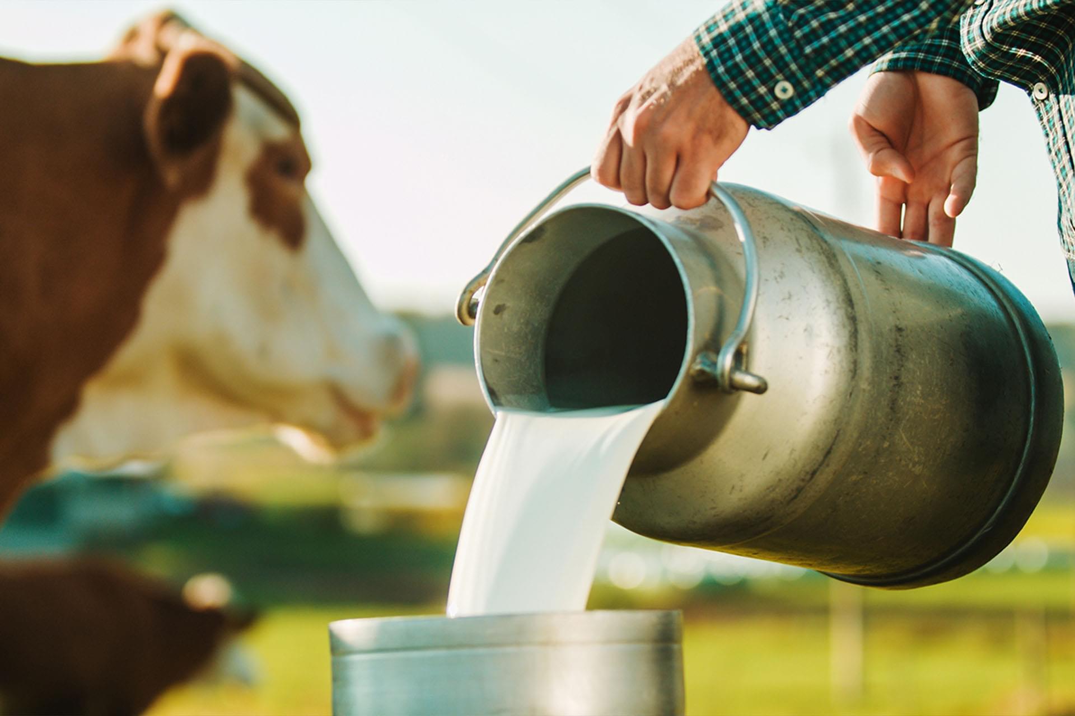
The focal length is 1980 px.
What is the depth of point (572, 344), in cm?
160.6
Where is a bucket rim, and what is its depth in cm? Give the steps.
Position in the image: (506, 629)
Endpoints: (329, 636), (681, 626)
Apparent size = √((681 - 329)² + (636 - 626)²) = 352 px
Physical size ≈ 22.4 cm
Depth = focal length × physical size / apparent size = 1980 × 22.4 / 352 = 126.0 cm
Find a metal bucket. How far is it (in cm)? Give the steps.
Position in the image: (785, 378)
Endpoints: (475, 279), (1051, 468)
Apparent size = √((1051 - 475)² + (468 - 279)²) = 606 px
Physical size ≈ 47.0 cm
Depth = focal length × physical size / apparent size = 1980 × 47.0 / 606 = 153.6 cm
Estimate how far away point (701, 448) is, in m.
1.472
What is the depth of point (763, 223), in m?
1.505
